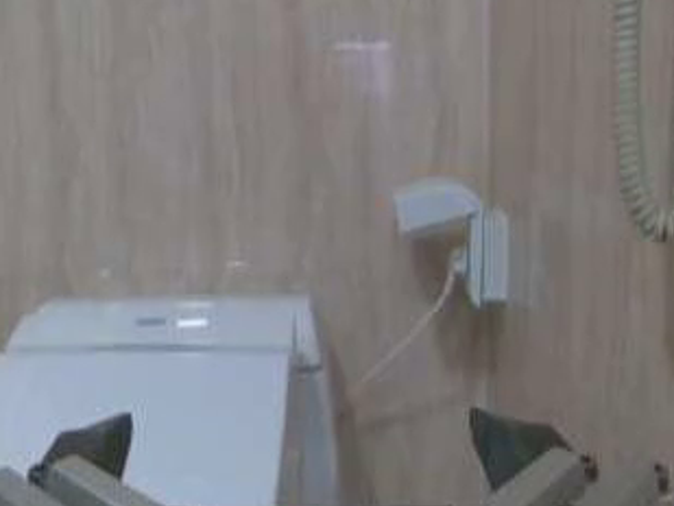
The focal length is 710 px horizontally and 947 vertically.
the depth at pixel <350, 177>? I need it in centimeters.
approximately 109.7 centimeters

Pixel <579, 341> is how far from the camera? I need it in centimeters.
approximately 70.3 centimeters

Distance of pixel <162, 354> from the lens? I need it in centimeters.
approximately 82.8 centimeters

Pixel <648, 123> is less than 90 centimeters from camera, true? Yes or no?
yes

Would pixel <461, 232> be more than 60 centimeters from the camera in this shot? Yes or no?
yes

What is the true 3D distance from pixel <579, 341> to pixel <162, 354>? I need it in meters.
approximately 0.456 meters

